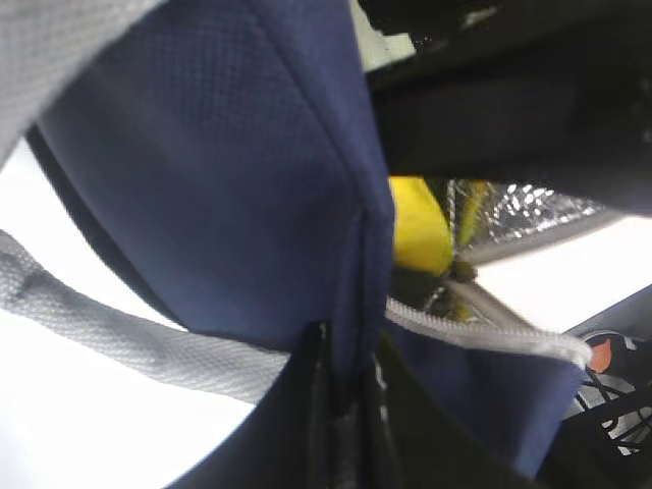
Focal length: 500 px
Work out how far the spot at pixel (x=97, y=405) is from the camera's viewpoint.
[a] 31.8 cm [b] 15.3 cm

a

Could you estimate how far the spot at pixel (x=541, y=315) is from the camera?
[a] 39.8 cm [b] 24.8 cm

a

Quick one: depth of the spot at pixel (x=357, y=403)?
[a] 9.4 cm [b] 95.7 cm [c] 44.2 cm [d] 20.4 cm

a

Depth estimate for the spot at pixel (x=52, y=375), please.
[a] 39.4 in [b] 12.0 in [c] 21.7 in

b

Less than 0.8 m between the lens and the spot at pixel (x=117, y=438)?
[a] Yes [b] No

a

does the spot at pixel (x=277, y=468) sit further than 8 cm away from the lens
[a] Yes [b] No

b

